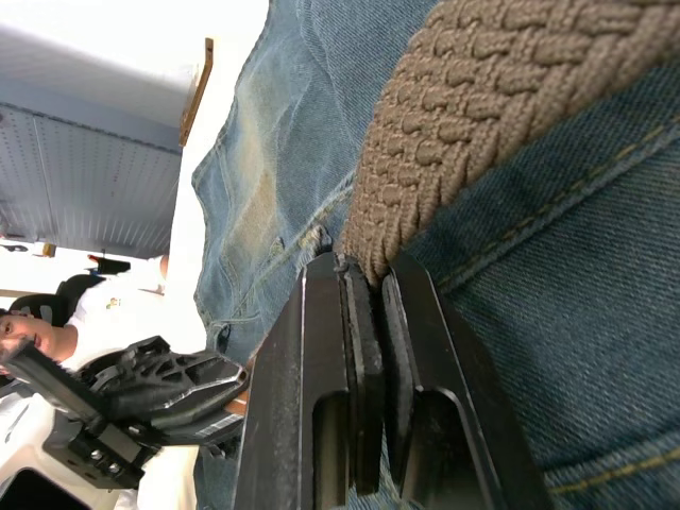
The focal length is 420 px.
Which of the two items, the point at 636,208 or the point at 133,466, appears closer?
the point at 636,208

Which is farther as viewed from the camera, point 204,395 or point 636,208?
point 204,395

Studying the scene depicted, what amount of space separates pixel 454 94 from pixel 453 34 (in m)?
0.011

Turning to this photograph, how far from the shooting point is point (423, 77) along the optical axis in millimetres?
71

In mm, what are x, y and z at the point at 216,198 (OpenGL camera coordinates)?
(-125, 54, -424)

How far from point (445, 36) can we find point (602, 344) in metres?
0.062

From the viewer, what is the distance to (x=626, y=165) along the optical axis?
0.251 ft

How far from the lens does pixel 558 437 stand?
78 millimetres

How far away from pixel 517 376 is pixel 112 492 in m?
0.214

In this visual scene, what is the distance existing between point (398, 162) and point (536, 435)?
0.060m

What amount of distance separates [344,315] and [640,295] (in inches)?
2.07

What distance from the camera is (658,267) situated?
0.070 meters

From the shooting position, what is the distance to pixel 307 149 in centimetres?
19.4

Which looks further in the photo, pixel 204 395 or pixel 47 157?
pixel 47 157

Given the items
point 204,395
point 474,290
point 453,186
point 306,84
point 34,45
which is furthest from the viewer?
point 34,45

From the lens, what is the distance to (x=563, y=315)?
0.081 m

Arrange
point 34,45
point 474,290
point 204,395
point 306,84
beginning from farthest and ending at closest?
point 34,45, point 306,84, point 204,395, point 474,290

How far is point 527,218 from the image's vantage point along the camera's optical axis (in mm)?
88

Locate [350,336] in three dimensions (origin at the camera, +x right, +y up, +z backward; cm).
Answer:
(0.2, -1.3, -6.4)

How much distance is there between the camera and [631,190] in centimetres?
7.6

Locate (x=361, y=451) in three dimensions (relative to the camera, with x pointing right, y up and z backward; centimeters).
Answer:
(0.4, -3.1, -6.3)

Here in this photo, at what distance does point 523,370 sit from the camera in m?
0.085

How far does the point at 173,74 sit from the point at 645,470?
0.965 meters
